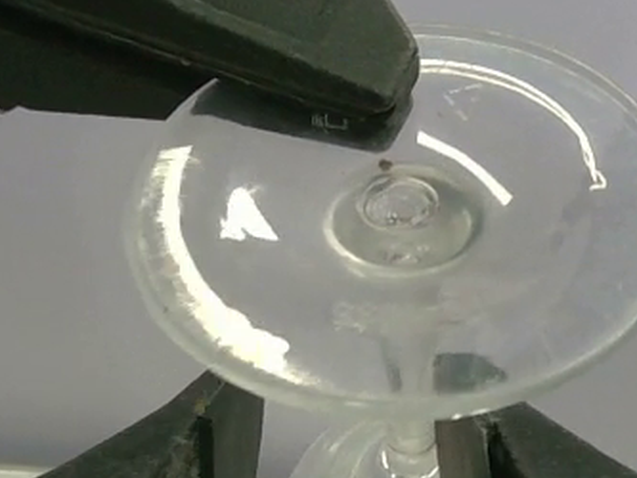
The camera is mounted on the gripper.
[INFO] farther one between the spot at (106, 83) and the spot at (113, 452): spot at (106, 83)
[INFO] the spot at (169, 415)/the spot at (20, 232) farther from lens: spot at (20, 232)
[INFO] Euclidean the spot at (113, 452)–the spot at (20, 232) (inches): 23.0
